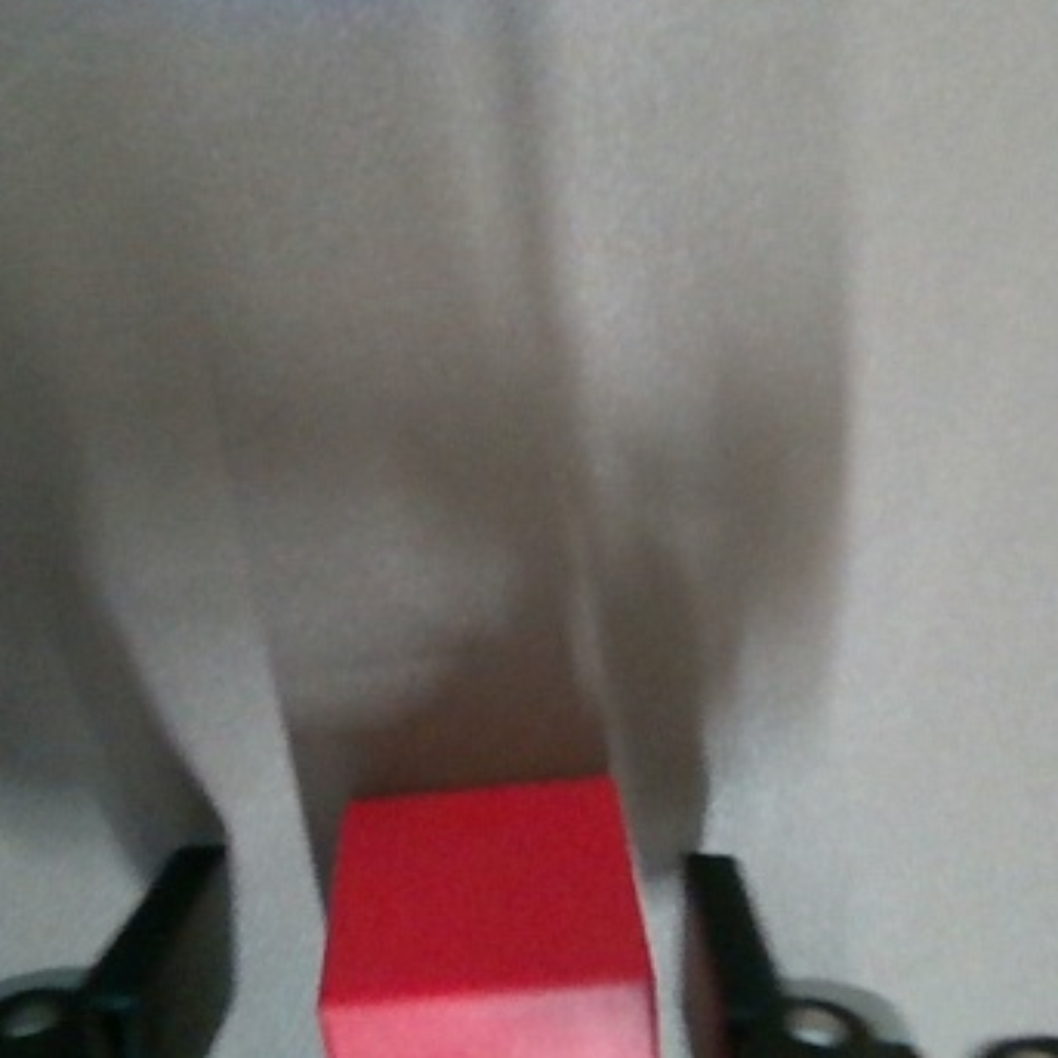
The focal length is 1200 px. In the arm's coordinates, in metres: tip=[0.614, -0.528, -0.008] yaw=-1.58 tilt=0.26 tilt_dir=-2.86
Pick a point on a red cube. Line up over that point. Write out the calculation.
Red cube: at (491, 1022)
Going straight down, the gripper lands at: (455, 961)
Offset right in the picture ~ 0.004 m
Offset up in the picture ~ 0.023 m (measured parallel to the ground, though from here the point appears below the landing spot)
Picture right, in the arm's axes = (cos(yaw), sin(yaw)) = (cos(-1.58), sin(-1.58)) = (-0.009, -1.000)
Picture up, in the arm's axes = (-sin(yaw), cos(yaw)) = (1.000, -0.009)
Move = offset right * picture right + offset up * picture up = 0.004 * (-0.009, -1.000) + 0.023 * (1.000, -0.009) = (0.023, -0.004) m
Goal = tip + move = (0.614, -0.528) + (0.023, -0.004) = (0.637, -0.532) m
Distance to move = sqrt(0.023**2 + (-0.004)**2) = 0.023 m
Already lined up (within 0.02 m)? 0.023 >= 0.02, so no
